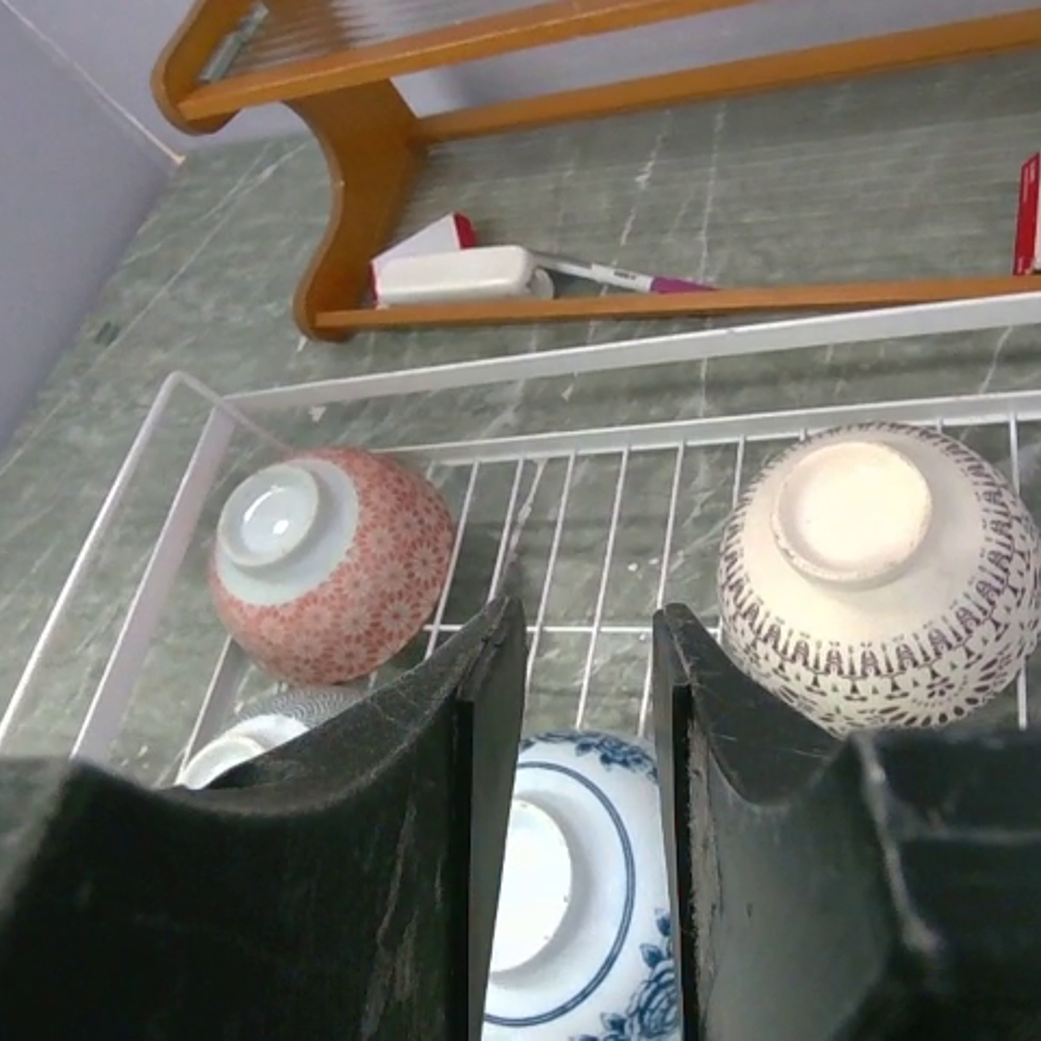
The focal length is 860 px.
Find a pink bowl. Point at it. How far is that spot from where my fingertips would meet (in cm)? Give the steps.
Where the fingertips would meet: at (603, 610), depth ≈ 14.9 cm
Pink bowl: at (332, 541), depth ≈ 35.4 cm
Forward = object depth - fingertip depth = 35.4 - 14.9 = 20.5 cm
Right of the fingertips ≈ -11.7 cm
Down from the fingertips ≈ -0.6 cm
Distance = √(forward² + right² + down²) = √(20.5² + (-11.7)² + (-0.6)²) = 23.6 cm
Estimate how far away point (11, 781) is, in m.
0.033
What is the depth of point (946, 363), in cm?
38.9
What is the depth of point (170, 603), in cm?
51.7
